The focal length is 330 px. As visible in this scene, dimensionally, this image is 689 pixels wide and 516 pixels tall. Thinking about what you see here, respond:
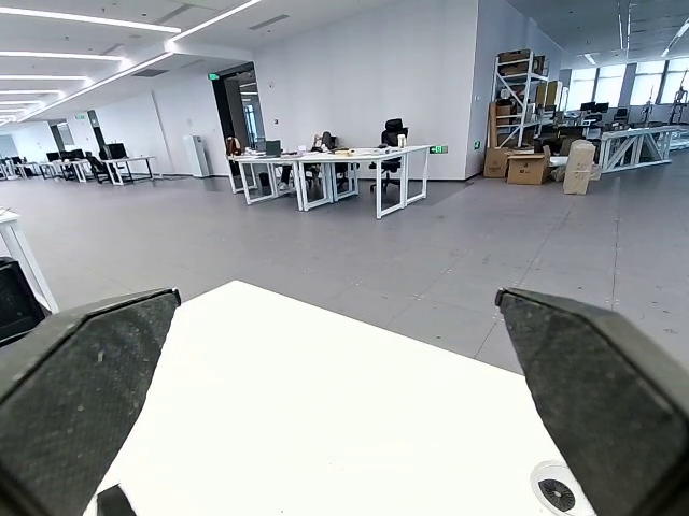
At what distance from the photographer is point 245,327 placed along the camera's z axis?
22.85 inches

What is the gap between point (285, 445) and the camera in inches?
13.97

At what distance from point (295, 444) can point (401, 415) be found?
4.79 inches

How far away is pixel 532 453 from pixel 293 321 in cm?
38.7

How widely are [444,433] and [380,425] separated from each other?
0.221 feet

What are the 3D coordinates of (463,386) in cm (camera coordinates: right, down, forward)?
(15.2, 13.2, 40.2)

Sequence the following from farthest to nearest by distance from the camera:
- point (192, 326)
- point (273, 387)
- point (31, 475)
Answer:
point (192, 326) → point (273, 387) → point (31, 475)

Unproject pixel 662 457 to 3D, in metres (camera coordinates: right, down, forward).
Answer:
(0.073, 0.040, 0.073)

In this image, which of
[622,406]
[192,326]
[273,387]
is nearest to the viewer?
[622,406]

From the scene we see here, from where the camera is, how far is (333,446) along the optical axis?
0.347 m

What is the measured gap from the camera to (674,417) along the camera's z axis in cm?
6.6

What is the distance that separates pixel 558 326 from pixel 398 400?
0.349 meters

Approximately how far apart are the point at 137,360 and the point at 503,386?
0.415 metres

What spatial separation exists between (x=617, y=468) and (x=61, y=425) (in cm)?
11.8

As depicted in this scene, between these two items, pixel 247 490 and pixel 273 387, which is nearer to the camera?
pixel 247 490

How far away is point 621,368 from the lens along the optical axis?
6.6cm

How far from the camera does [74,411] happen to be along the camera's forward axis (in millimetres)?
58

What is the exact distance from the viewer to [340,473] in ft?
1.050

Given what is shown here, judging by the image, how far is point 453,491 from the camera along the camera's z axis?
0.293 m

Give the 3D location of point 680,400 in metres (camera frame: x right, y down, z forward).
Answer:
(0.061, 0.022, 0.058)

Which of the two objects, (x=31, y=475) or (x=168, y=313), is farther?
(x=168, y=313)

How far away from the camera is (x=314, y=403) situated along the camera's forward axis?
0.404 metres

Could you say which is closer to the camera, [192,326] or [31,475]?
[31,475]
